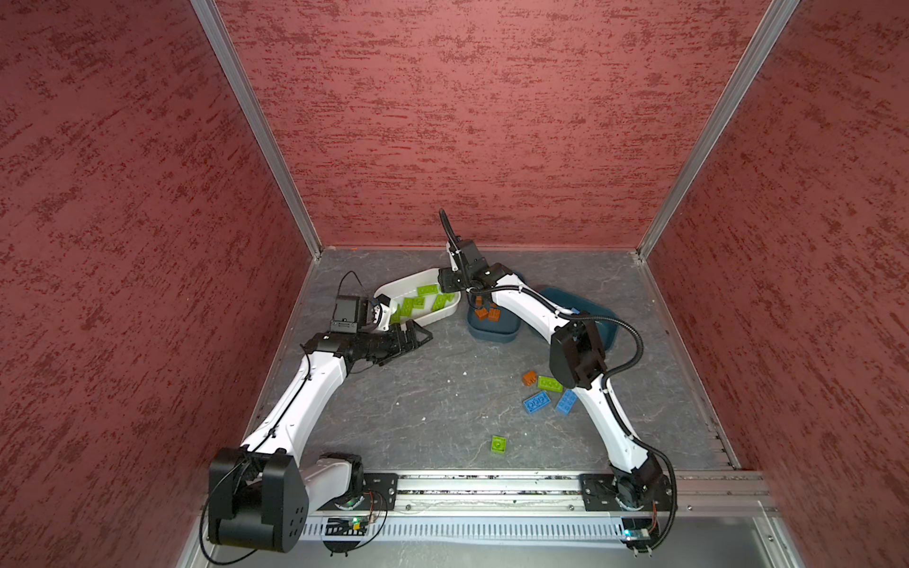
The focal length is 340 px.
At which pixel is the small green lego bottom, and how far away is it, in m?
(499, 444), 0.834 m
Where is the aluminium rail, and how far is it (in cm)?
(699, 493), 76.9 cm
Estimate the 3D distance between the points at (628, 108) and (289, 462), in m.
1.04
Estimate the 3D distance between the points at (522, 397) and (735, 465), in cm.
54.0
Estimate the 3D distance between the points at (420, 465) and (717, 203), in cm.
102.2
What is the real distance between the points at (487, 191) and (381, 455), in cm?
79.5
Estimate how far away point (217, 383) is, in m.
0.78
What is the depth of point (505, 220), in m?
1.19
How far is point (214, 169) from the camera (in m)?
0.77
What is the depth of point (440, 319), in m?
1.03
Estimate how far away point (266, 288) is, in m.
0.99
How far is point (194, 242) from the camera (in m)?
0.71
